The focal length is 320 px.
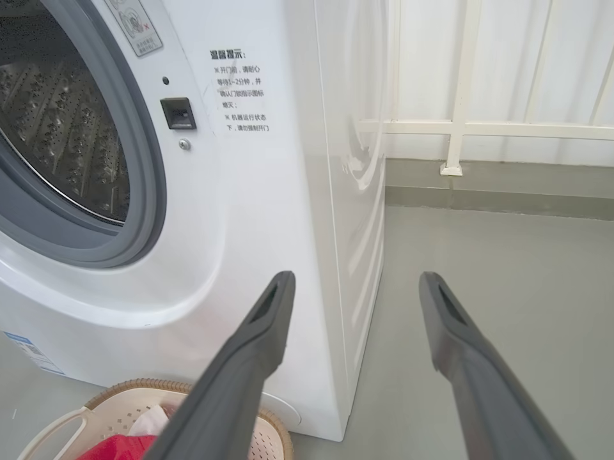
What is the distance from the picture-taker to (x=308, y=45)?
186mm

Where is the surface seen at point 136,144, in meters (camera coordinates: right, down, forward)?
(-0.131, -0.066, 0.257)

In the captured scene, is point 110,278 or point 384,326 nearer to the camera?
point 110,278

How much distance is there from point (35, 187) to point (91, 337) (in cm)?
21.1

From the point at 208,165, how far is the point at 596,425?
24.61 inches

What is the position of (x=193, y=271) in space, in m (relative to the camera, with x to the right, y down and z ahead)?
(-0.112, 0.041, 0.327)

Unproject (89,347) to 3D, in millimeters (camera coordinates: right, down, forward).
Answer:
(-307, 168, 475)

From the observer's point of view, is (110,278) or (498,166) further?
(498,166)

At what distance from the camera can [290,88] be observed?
0.588 feet

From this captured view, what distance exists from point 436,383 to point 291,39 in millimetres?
536

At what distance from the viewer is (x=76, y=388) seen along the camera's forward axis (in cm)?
59.8

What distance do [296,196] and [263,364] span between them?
152 millimetres

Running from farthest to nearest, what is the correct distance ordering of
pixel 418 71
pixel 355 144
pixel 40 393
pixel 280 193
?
pixel 418 71 > pixel 40 393 > pixel 355 144 > pixel 280 193

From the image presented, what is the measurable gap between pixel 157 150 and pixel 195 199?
4.7 centimetres

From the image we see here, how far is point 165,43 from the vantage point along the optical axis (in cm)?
20.5

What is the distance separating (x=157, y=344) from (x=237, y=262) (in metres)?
0.21

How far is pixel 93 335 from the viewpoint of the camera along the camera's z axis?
17.48 inches

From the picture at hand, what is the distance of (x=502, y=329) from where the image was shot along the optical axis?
0.57 m

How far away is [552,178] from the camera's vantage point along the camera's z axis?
36.66 inches

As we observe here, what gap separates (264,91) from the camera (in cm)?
18.4

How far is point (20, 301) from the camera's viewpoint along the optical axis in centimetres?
45.8

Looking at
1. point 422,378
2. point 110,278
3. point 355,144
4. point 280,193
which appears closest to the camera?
point 280,193
